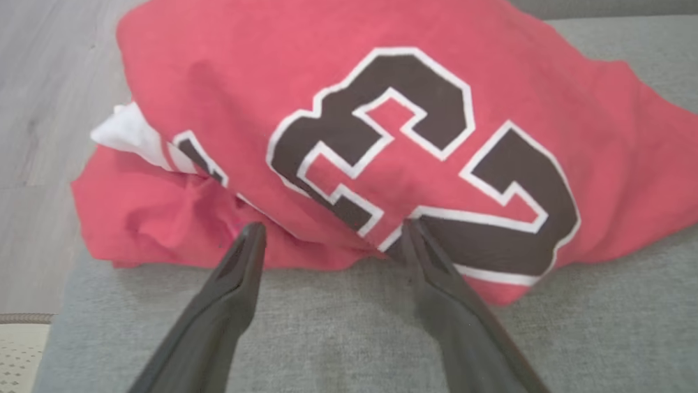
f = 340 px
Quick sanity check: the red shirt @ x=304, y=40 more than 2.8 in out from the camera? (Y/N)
Y.

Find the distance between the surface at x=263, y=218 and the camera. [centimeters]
13.1 cm.

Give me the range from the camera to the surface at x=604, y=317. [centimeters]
13.0 cm.

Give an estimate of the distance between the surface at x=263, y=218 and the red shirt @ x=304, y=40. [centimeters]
6.6 cm.

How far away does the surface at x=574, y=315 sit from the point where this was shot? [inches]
5.2 in.

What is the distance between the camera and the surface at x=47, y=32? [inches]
33.9 in.

